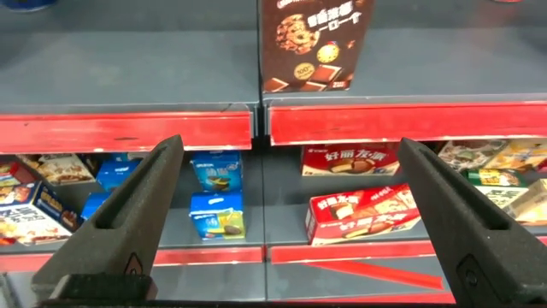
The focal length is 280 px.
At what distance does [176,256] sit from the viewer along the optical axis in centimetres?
58.5

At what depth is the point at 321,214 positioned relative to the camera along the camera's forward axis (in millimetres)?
517

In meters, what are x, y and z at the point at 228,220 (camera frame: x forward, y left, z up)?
(0.524, 0.081, -0.125)

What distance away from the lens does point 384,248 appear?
59.3 centimetres

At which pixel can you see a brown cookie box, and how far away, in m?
[314,38], 0.233 m

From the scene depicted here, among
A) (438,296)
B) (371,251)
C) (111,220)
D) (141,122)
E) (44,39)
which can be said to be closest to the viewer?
(111,220)

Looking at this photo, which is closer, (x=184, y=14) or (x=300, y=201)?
(x=184, y=14)

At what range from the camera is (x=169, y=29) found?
359mm

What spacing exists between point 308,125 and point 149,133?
0.520 ft

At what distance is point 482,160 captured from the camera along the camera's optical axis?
0.585 meters

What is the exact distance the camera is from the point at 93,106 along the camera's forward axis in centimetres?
27.2

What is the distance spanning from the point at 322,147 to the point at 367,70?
1.002 feet

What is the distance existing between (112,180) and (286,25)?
0.513 metres

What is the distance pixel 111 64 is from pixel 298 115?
0.729 ft

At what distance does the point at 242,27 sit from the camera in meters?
0.359

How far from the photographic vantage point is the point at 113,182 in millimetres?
574

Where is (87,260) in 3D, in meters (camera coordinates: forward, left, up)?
(0.067, 0.045, -0.026)

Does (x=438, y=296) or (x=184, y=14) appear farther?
(x=438, y=296)
